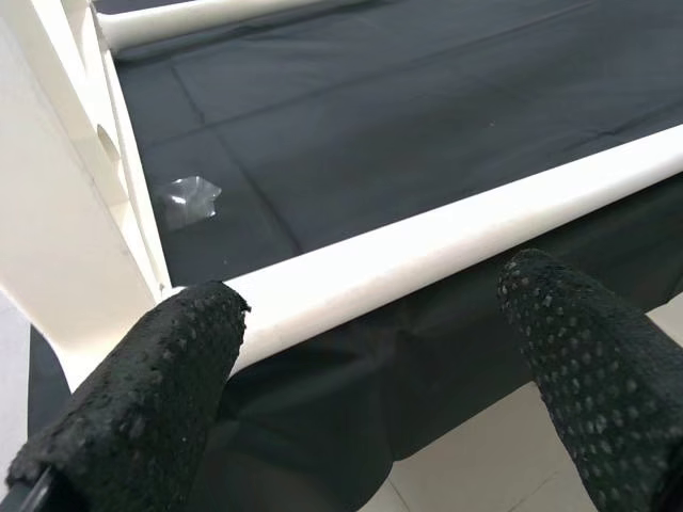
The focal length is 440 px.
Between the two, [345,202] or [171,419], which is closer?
[171,419]

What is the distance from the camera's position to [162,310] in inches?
3.07

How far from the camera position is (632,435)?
0.200 feet

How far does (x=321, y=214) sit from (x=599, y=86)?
0.281 metres

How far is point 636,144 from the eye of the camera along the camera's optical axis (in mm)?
255

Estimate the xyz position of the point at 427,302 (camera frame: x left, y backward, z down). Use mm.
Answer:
(-44, -228, 25)

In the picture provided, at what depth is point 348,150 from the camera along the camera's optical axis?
0.345m

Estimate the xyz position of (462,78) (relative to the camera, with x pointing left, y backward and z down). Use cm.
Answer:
(-11.4, -41.5, -17.0)

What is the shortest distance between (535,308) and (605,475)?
31 millimetres

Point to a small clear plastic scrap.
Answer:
(187,198)

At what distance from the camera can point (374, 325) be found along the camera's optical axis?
0.719 feet

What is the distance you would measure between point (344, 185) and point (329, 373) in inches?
6.01

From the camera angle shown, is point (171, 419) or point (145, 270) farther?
point (145, 270)

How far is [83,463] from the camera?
0.170 ft

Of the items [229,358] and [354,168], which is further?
[354,168]

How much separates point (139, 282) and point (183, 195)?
0.192 meters

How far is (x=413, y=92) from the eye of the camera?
40.3 cm

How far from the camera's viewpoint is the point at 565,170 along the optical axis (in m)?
0.239
